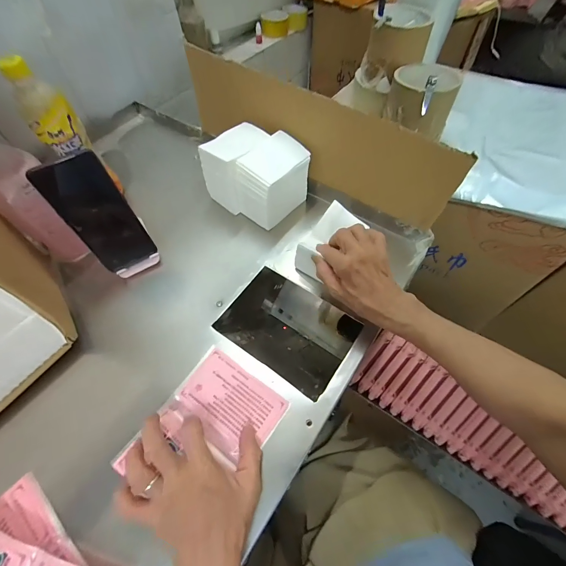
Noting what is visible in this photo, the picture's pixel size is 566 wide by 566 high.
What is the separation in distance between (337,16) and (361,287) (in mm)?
1019

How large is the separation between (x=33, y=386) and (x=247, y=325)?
0.974 ft

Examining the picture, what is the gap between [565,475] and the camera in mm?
267

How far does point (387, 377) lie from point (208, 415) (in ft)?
0.861

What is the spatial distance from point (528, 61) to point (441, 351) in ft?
4.670

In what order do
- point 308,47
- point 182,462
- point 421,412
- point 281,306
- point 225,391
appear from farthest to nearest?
point 308,47, point 281,306, point 421,412, point 225,391, point 182,462

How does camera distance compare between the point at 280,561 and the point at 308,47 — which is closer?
the point at 280,561

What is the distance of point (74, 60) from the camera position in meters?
0.539

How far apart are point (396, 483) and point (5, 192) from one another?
2.178 ft

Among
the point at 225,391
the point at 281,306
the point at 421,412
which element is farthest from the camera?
the point at 281,306

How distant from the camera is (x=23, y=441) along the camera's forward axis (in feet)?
1.208

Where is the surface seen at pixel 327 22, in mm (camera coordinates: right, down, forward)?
(145, -850, 935)

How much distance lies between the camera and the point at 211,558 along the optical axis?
0.240 meters

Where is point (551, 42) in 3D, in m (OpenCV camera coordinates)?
(1.067, -0.956, 1.135)

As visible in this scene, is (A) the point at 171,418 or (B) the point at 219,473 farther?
(A) the point at 171,418

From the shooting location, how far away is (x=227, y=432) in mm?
328

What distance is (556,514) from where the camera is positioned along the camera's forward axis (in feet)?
1.151

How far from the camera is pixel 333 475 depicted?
481mm

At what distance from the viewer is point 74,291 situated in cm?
45.4

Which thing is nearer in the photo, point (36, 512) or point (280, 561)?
point (36, 512)

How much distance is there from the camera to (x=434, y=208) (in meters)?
0.407

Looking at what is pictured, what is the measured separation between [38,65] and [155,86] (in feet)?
0.776

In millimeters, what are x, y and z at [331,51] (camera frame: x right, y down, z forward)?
(167, -802, 990)
